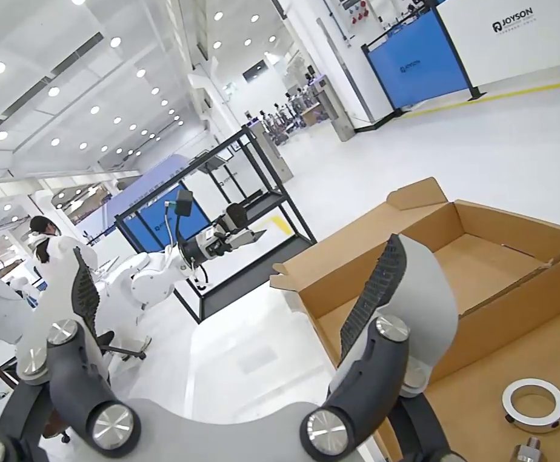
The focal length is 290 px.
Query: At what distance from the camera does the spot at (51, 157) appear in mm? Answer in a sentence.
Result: Along the camera's viewing axis, the spot at (51, 157) is 5408 millimetres out.
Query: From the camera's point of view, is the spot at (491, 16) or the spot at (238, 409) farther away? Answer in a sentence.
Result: Ranking the spot at (238, 409) and the spot at (491, 16) by depth, the farther comes out as the spot at (491, 16).
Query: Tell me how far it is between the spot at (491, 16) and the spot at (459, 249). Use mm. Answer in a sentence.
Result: The spot at (491, 16) and the spot at (459, 249) are 3363 millimetres apart.
